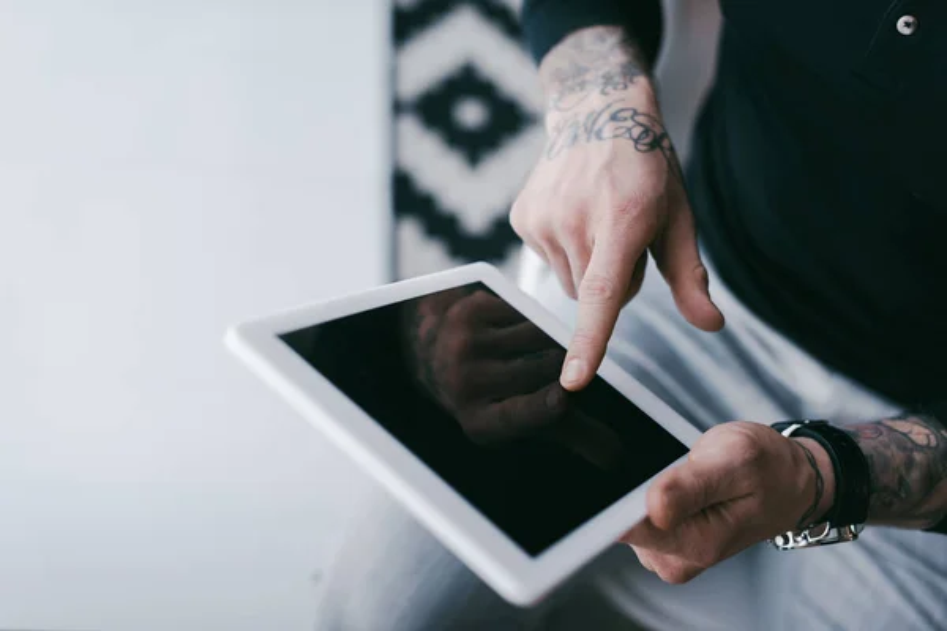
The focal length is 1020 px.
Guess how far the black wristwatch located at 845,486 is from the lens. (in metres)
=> Approximately 0.608 metres
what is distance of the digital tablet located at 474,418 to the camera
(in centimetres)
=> Approximately 56.3 centimetres
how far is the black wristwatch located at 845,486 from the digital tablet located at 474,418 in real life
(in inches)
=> Approximately 9.1 inches
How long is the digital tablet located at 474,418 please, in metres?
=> Approximately 0.246 metres
